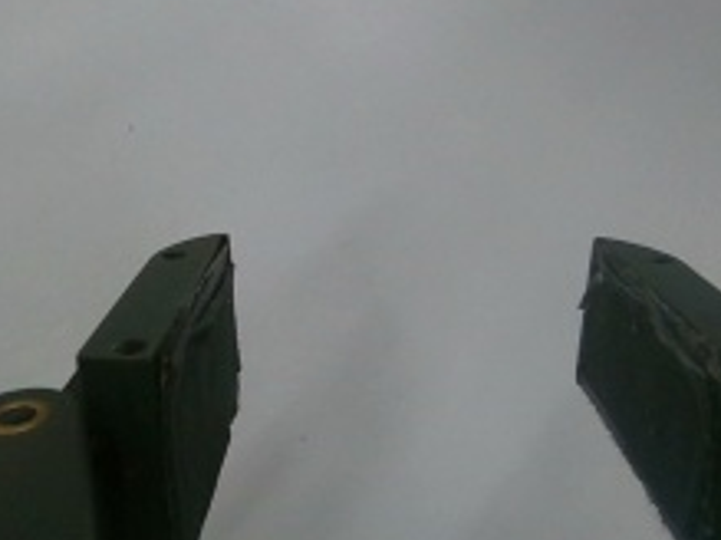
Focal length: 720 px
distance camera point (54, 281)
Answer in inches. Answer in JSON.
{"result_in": 6.2}
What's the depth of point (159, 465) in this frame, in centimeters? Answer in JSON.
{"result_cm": 7.9}
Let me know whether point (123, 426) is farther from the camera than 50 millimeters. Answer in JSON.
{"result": true}
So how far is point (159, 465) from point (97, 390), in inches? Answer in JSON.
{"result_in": 0.4}
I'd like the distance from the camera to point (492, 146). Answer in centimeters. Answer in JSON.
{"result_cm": 19.0}
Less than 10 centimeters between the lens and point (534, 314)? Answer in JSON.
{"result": false}
